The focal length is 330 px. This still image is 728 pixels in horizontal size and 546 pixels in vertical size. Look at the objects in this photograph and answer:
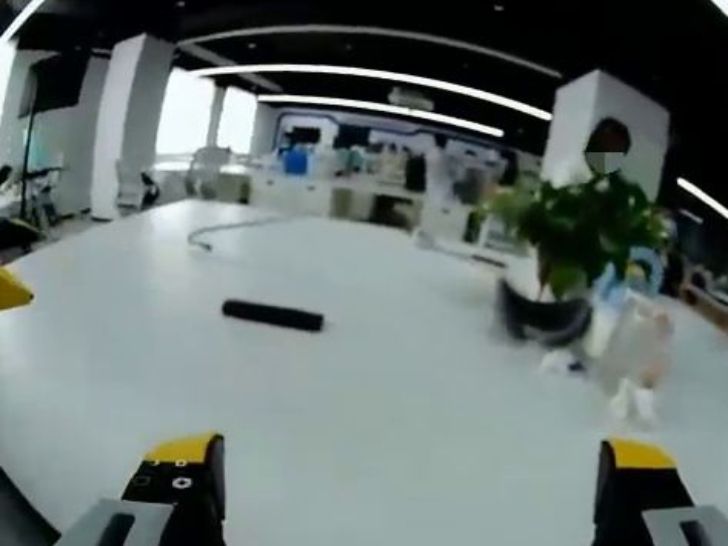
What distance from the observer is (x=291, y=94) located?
5.593 m

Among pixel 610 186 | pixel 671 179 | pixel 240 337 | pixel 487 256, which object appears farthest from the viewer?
pixel 671 179

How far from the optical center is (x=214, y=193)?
110.54 inches

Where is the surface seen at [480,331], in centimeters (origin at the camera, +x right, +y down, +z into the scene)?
(18.4, 9.3, 48.5)

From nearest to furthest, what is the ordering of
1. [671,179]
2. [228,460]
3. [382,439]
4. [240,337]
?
[228,460]
[382,439]
[240,337]
[671,179]

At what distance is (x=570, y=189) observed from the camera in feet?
1.574

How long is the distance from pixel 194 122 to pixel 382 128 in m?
3.511

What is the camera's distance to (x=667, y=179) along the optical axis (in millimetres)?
2260

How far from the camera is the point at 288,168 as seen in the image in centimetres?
349.4

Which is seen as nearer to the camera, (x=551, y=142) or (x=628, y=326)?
(x=628, y=326)

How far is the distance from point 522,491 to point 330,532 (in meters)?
0.162

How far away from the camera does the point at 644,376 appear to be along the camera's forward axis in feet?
0.982

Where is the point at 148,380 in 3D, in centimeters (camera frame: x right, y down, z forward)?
(-22.9, 10.7, 27.1)

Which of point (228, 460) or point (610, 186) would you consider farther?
point (610, 186)

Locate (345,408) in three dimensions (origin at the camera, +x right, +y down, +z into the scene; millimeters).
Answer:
(-21, 131, 296)

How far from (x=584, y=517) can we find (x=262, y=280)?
0.565 meters

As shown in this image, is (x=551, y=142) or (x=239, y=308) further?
(x=551, y=142)

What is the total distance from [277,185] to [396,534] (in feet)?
9.821

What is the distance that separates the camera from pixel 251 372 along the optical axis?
32.4 centimetres

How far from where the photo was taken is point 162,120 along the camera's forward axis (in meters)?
4.044

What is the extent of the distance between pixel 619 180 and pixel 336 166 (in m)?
3.484

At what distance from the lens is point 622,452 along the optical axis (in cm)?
6.8

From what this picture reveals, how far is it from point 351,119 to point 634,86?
473.7cm
